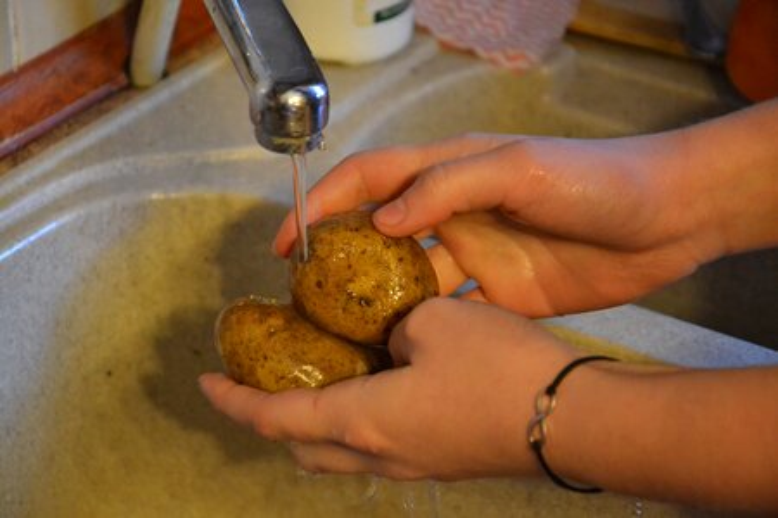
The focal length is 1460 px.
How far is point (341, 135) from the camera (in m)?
0.904
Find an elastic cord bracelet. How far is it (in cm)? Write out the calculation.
Pixel: (543, 415)
Opposite edges: (548, 477), (571, 361)
Size in pixels = √((571 - 548)² + (477 - 361)²) = 118 px
Actual size ≈ 5.1 cm
Distance from the camera = focal length · actual size / size in pixels = 1460 · 5.1 / 118 = 63.1 cm
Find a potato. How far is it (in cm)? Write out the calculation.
Pixel: (286, 349)
Opposite edges: (216, 334), (388, 365)
Size in pixels = √((388 - 216)² + (365 - 334)²) = 175 px
Actual size ≈ 8.4 cm
Distance from the camera = focal length · actual size / size in pixels = 1460 · 8.4 / 175 = 70.1 cm
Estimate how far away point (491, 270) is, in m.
0.787
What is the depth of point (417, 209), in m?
0.715
